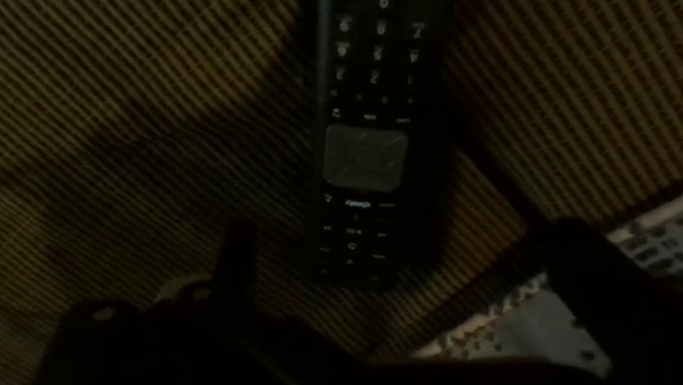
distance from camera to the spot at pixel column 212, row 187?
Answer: About 265 millimetres.
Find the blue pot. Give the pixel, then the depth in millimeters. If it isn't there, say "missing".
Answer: missing
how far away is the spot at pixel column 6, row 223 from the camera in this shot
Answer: About 281 millimetres.
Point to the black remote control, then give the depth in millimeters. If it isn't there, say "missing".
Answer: column 365, row 99, 222 millimetres
